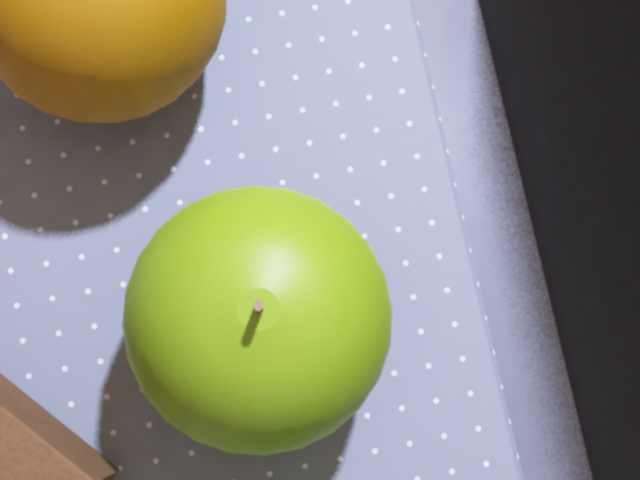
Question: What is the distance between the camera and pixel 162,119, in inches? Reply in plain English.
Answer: About 13.1 inches.

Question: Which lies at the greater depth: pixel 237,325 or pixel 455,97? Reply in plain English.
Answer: That would be pixel 455,97.

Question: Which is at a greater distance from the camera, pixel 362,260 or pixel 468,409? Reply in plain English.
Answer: I'd go with pixel 468,409.

